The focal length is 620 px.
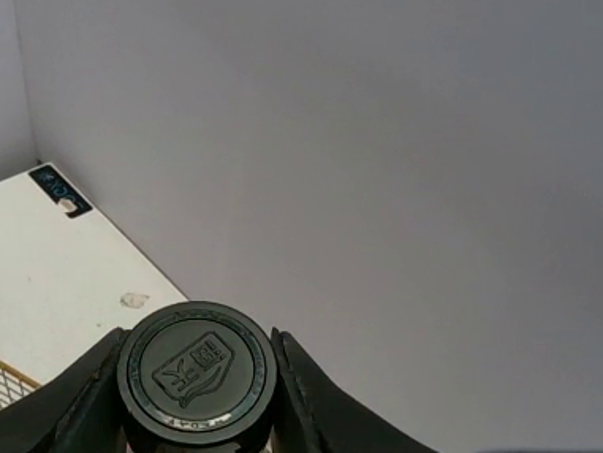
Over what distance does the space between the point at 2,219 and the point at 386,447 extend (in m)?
0.765

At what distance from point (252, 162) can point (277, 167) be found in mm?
30

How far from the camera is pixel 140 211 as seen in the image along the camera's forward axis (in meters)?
0.714

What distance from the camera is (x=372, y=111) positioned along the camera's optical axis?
431mm

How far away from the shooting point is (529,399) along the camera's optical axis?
0.428m

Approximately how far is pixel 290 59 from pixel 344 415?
0.400m

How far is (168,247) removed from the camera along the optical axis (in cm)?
69.8

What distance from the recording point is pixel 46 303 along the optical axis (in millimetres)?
662

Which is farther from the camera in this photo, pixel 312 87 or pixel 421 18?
pixel 312 87

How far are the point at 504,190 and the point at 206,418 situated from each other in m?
0.314

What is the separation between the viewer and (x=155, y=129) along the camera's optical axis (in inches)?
24.52

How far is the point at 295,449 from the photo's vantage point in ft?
0.302

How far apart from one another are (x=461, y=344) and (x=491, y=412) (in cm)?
5.6

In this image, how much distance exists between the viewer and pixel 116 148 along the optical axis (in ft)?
2.279

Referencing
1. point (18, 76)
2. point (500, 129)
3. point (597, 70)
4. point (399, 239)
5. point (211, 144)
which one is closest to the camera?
point (597, 70)

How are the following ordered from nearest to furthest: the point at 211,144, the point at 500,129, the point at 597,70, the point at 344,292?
the point at 597,70 < the point at 500,129 < the point at 344,292 < the point at 211,144

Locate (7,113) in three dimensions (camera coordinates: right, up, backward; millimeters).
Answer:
(-386, 150, -788)

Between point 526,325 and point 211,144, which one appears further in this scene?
point 211,144

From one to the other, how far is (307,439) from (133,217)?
67.7cm

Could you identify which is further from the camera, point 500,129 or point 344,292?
point 344,292

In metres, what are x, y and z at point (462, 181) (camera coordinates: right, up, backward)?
(0.099, 0.027, -0.402)

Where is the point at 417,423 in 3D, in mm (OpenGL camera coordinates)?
(95, -163, -516)

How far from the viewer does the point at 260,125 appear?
1.682ft
